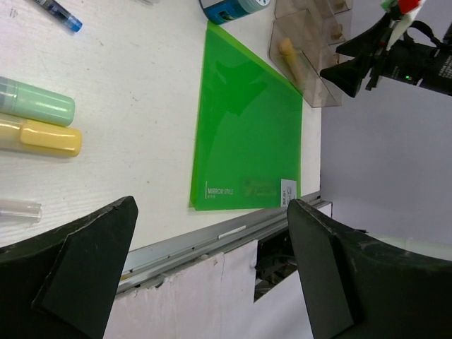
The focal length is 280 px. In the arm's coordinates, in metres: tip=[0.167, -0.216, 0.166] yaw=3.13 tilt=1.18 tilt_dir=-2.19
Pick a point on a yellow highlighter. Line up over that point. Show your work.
Yellow highlighter: pixel (22, 134)
Spot straight below the gripper: (75, 188)
Error right in the picture ≈ -0.043 m
Error up in the picture ≈ 0.042 m
Picture right, in the arm's axes = (cos(yaw), sin(yaw)) = (cos(3.13), sin(3.13)) = (-1.000, 0.012)
Picture up, in the arm's axes = (-sin(yaw), cos(yaw)) = (-0.012, -1.000)
Move = error right × picture right + error up × picture up = -0.043 × (-1.000, 0.012) + 0.042 × (-0.012, -1.000) = (0.042, -0.043) m
Goal = tip + move = (0.167, -0.216) + (0.042, -0.043) = (0.209, -0.259) m
Distance to move = √(0.042² + (-0.043)²) = 0.060 m
Lined up before the move (within 0.02 m)? 0.060 ≥ 0.02, so no
